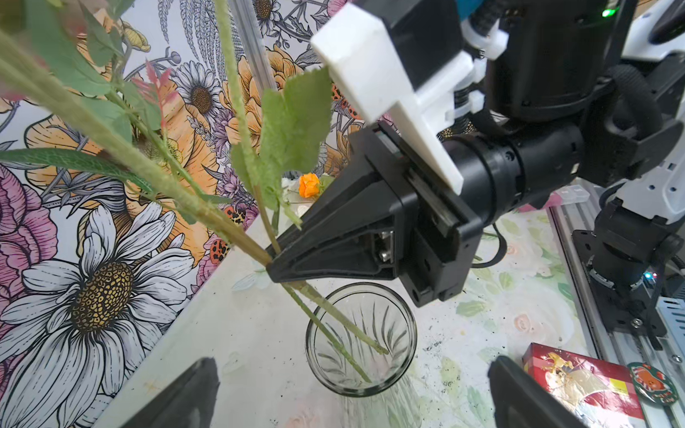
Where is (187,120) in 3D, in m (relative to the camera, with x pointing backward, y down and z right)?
(-0.599, -0.182, -0.320)

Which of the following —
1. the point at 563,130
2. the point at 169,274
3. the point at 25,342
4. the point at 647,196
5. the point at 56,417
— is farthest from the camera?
the point at 169,274

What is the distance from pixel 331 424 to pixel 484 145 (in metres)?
0.39

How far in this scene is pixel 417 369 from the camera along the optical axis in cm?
41.4

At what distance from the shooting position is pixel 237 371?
469 mm

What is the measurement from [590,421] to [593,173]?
0.29 meters

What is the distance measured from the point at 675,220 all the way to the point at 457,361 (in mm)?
330

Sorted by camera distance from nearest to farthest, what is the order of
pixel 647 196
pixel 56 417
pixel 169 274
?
pixel 647 196, pixel 56 417, pixel 169 274

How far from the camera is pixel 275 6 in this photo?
68.1 centimetres

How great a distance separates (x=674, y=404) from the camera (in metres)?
0.32

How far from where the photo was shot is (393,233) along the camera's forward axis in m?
0.15

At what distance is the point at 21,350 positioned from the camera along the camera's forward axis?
39.1 centimetres

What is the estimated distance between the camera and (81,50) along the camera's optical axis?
17.6cm

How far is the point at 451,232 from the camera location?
0.13 metres

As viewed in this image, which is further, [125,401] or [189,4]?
[189,4]

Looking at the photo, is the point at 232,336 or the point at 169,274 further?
the point at 169,274

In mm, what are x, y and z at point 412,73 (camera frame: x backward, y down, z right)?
(-101, -48, 26)

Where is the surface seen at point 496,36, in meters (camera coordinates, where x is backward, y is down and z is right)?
(-0.115, -0.070, 0.065)

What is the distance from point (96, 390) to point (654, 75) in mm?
762

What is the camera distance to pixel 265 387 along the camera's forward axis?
0.44m

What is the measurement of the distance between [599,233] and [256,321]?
23.04 inches

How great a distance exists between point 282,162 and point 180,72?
1.913 feet

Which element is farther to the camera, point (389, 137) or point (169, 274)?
point (169, 274)
